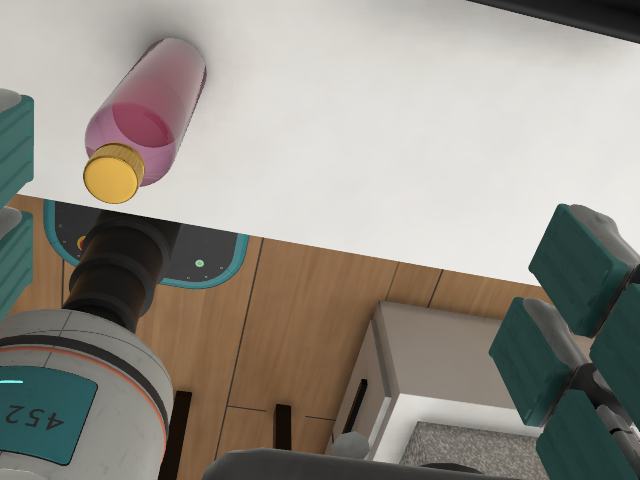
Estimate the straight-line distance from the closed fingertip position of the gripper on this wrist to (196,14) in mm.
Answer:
305

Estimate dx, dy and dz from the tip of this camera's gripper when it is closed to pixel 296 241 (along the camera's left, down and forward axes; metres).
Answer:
(0.012, 0.001, 0.347)

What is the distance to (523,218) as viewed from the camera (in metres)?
0.50

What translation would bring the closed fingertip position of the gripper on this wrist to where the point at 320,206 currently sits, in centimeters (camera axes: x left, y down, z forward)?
(-0.7, -2.6, 33.2)

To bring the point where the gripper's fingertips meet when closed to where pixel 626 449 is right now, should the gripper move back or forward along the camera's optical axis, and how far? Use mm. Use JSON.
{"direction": "back", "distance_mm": 30}

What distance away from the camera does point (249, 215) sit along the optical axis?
0.48 metres

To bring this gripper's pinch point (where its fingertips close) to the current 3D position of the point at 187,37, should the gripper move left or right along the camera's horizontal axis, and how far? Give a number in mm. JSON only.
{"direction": "left", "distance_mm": 82}

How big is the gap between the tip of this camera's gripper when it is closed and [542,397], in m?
0.07

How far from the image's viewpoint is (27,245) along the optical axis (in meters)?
0.14

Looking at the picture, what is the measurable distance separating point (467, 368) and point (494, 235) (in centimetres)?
118.6

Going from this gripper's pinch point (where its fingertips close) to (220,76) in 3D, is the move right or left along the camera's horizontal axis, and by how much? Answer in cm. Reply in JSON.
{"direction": "left", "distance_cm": 6.2}

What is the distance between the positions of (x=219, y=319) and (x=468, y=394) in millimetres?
737

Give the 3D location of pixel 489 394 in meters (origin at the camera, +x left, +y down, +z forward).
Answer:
(-0.426, 0.389, 1.542)

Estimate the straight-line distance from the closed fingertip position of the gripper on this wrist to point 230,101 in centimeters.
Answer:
30.8

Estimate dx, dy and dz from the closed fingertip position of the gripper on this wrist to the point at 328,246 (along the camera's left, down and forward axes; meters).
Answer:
(-0.014, 0.005, 0.351)

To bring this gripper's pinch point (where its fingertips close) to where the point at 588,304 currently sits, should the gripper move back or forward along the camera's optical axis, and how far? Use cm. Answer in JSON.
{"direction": "back", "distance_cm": 2.0}

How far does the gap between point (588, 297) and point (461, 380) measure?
1.51m

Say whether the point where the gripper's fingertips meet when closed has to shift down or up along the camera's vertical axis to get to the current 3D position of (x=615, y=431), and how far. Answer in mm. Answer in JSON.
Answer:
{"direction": "down", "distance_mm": 38}

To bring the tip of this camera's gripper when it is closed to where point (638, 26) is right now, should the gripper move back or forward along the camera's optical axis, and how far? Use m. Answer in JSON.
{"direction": "forward", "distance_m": 0.179}

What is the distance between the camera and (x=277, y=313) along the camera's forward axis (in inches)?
71.00
